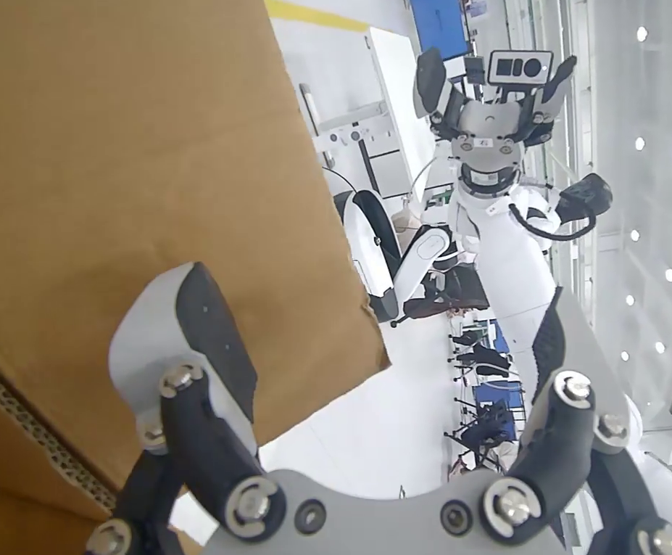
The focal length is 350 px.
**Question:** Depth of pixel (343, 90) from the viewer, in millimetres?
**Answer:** 2643 millimetres

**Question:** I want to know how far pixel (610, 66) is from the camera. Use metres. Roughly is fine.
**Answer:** 5.15 metres

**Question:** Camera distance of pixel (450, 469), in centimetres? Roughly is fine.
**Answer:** 415 centimetres

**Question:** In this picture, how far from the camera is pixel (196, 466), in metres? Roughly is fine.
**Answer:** 0.07 metres

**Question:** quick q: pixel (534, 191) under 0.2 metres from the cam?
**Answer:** No

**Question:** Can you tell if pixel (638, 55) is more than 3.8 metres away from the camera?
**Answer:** Yes

